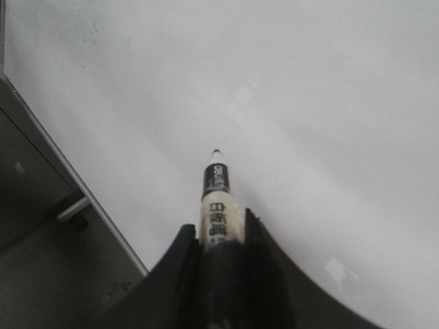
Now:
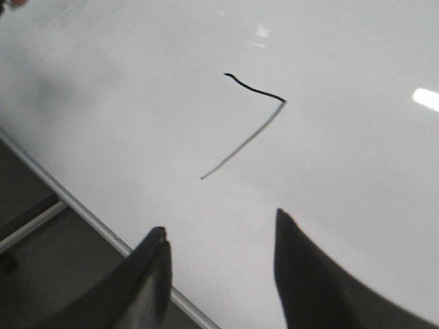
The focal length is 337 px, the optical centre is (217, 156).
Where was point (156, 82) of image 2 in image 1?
[189, 133]
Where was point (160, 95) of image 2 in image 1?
[193, 149]
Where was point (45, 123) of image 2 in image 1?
[85, 143]
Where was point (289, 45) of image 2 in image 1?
[358, 134]
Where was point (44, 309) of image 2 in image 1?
[109, 271]
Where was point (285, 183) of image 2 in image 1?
hidden
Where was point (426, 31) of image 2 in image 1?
out of view
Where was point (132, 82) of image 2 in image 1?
[164, 126]
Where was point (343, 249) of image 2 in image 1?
out of view
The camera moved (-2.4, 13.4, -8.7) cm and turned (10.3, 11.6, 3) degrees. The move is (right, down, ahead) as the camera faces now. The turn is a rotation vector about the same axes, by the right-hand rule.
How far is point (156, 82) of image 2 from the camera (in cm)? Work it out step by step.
Match in image 1: (189, 133)
Lens distortion: small
Corrected for the turn = (189, 133) rotated by (-10.3, -11.6, -3) degrees = (118, 198)
Shift in y = 198 - 82 = 116 px
Pixels from centre = 198 - 156 = 42 px
Depth = (focal length · move down - pixels from centre · move ahead) / shift = (337 · 13.4 - 42 · (-8.7)) / 116 = (4515.8 - (-365.4)) / 116 = 4881.2 / 116 = 42.1 cm
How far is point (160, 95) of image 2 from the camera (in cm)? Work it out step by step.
Match in image 1: (193, 149)
Lens distortion: small
Corrected for the turn = (193, 149) rotated by (-10.3, -11.6, -3) degrees = (123, 214)
Shift in y = 214 - 95 = 119 px
Pixels from centre = 214 - 156 = 58 px
Depth = (focal length · move down - pixels from centre · move ahead) / shift = (337 · 13.4 - 58 · (-8.7)) / 119 = (4515.8 - (-504.6)) / 119 = 5020.4 / 119 = 42.2 cm
